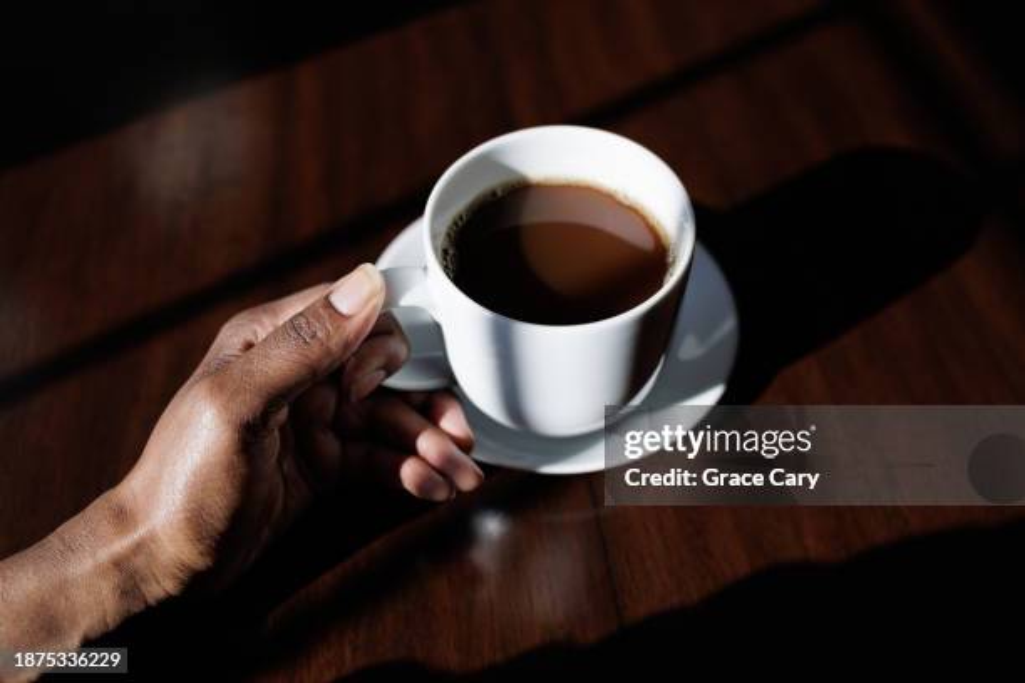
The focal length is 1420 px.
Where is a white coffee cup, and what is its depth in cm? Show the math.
Pixel: (530, 350)
Endpoints: (523, 427), (576, 126)
Apparent size = sqrt((576 - 523)**2 + (427 - 126)**2) = 306 px
Real size ~ 10.7 cm
Distance from the camera = focal length * real size / apparent size = 1420 * 10.7 / 306 = 49.7 cm
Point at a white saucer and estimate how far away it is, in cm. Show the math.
Pixel: (672, 384)
Endpoints: (401, 370), (736, 347)
Apparent size = sqrt((736 - 401)**2 + (370 - 347)**2) = 336 px
Real size ~ 12.6 cm
Distance from the camera = focal length * real size / apparent size = 1420 * 12.6 / 336 = 53.2 cm
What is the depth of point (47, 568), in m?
0.490
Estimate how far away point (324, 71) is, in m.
0.645
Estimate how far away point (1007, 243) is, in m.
0.576
